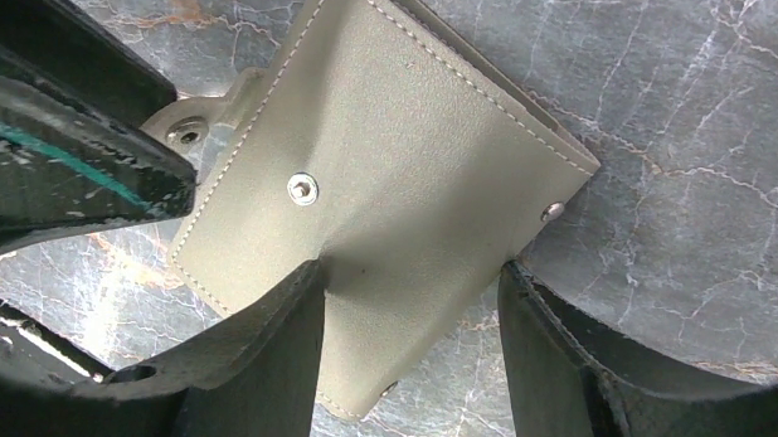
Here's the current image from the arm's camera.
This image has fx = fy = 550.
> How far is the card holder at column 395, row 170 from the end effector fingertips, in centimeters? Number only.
3.0
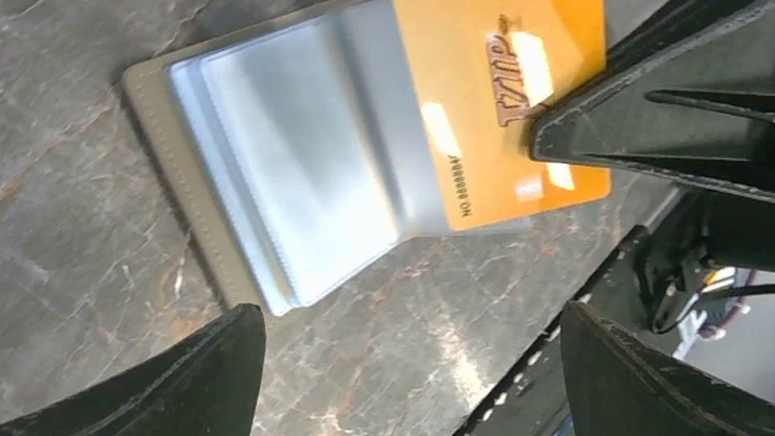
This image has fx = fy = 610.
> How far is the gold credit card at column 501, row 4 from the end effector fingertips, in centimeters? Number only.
8.3
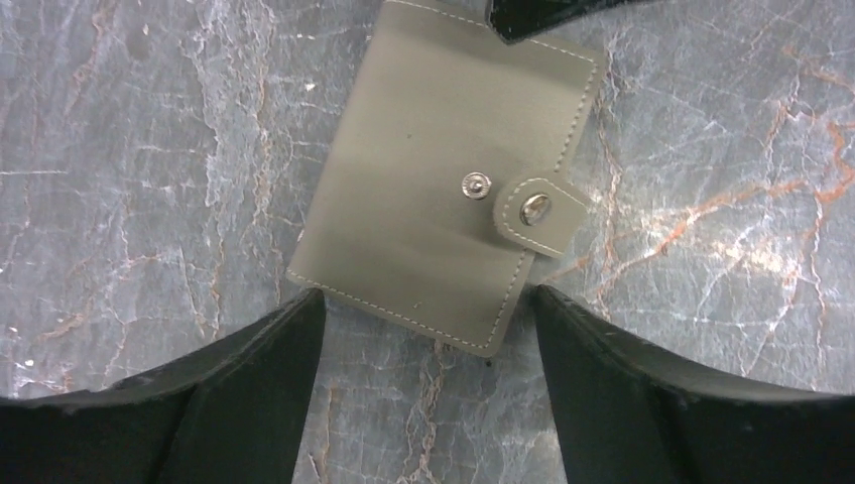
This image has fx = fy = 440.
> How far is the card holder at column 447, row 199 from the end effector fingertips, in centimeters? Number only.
3.4
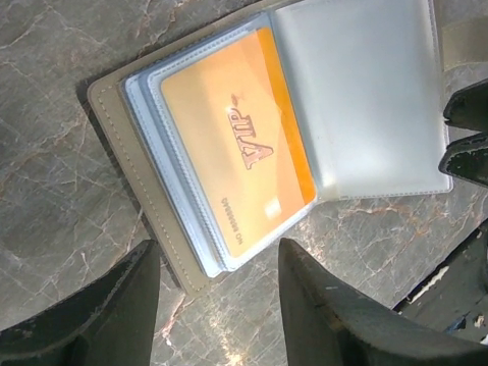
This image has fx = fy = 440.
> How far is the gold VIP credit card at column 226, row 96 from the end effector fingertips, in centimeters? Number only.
6.2
